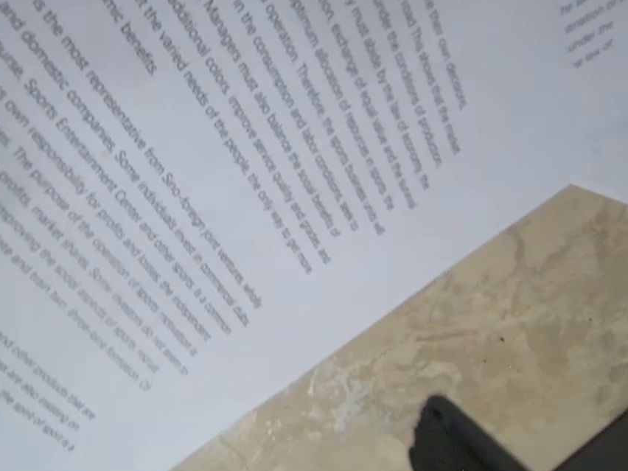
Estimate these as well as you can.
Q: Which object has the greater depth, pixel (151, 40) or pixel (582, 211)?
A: pixel (582, 211)
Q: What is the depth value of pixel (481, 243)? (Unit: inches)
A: 7.8
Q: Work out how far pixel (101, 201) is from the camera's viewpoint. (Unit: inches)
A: 4.8
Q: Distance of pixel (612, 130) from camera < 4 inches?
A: nope
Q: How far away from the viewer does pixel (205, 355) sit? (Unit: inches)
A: 6.5
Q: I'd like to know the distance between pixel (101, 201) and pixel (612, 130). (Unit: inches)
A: 6.8
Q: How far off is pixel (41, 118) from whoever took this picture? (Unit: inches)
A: 4.1
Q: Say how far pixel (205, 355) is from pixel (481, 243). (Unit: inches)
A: 4.1
